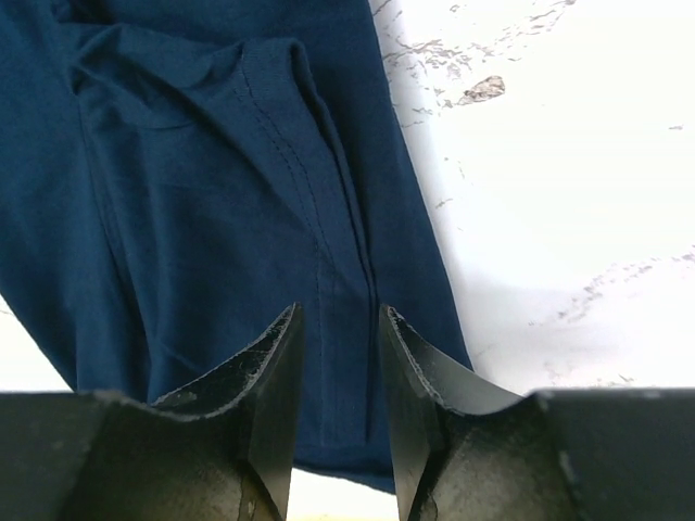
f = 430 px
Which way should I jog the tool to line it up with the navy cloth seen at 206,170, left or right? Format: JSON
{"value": "left"}
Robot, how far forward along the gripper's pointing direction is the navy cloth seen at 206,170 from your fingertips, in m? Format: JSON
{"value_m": 0.042}
